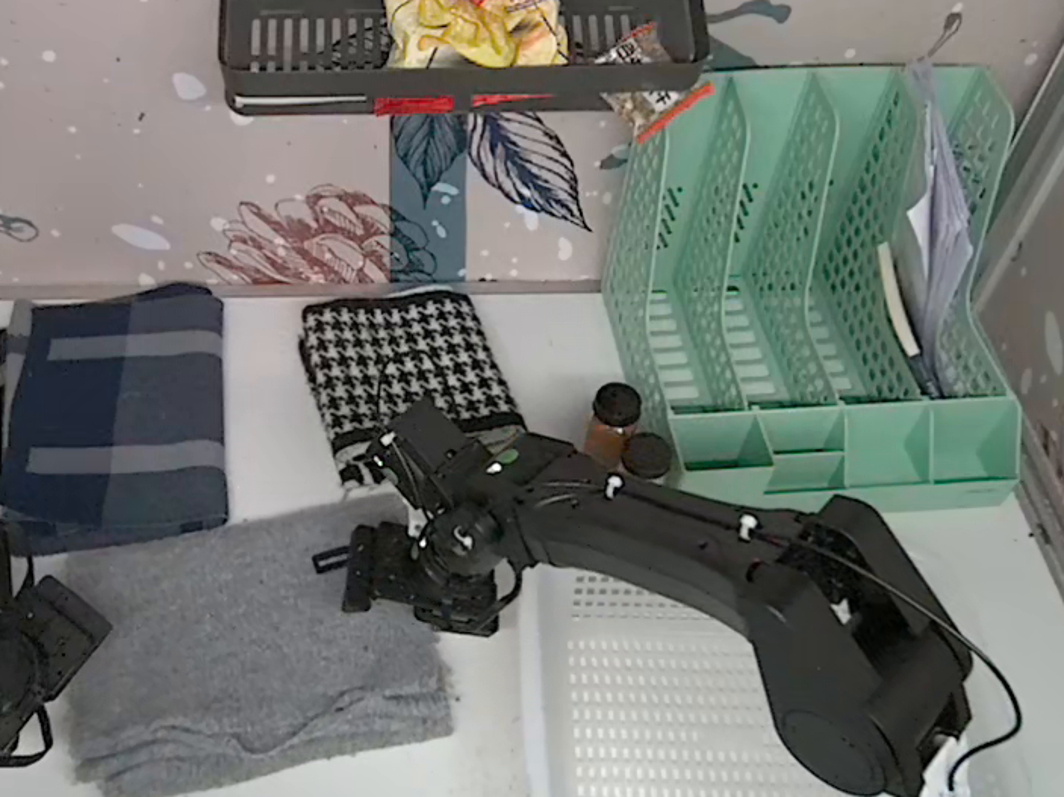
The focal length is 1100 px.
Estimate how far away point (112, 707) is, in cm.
88.0
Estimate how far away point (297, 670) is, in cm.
90.0
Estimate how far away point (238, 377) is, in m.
1.17
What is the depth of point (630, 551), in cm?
63.3
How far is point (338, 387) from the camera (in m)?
1.10
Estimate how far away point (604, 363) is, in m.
1.17
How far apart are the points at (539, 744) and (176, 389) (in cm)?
52.6
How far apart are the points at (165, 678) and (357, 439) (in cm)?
28.4
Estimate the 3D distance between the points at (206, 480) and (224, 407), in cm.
9.8
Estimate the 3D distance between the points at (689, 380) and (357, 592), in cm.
47.5
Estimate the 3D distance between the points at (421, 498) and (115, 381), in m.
0.46
